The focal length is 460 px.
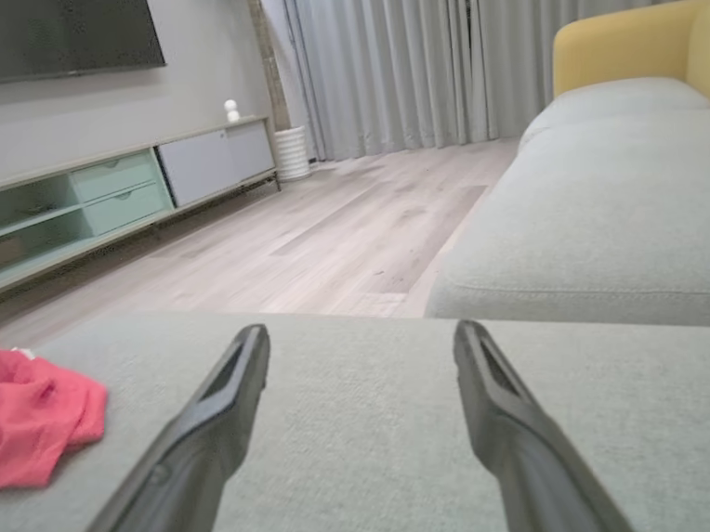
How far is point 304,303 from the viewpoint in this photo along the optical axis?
54.18 inches

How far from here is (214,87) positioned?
10.115ft

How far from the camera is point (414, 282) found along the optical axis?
1366mm

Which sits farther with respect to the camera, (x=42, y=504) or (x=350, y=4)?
(x=350, y=4)

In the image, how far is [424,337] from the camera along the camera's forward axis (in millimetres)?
372

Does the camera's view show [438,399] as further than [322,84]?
No

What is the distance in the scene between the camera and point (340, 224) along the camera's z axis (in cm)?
211.7

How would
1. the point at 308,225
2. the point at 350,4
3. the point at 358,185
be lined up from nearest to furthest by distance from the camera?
the point at 308,225 → the point at 358,185 → the point at 350,4

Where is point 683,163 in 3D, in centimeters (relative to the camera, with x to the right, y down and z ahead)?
(50.0, -15.6, 69.8)

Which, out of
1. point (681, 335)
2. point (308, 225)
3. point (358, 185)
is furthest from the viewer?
point (358, 185)

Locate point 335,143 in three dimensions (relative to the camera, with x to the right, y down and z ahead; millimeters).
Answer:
(-172, -1049, 4023)

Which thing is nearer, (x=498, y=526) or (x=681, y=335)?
(x=498, y=526)

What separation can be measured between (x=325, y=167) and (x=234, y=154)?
1.127 meters

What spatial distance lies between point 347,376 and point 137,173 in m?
2.192

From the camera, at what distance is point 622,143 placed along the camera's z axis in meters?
0.916

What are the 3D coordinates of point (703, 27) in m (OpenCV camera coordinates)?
(1.379, -0.946, 1.823)

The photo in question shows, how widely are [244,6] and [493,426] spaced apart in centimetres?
385.7

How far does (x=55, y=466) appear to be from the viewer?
0.286 meters

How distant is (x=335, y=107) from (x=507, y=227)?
3.551 m

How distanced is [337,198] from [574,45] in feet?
4.703

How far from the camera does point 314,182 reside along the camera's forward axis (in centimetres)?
328.2

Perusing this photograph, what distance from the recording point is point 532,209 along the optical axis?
0.655 meters

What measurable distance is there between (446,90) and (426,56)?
0.937 feet
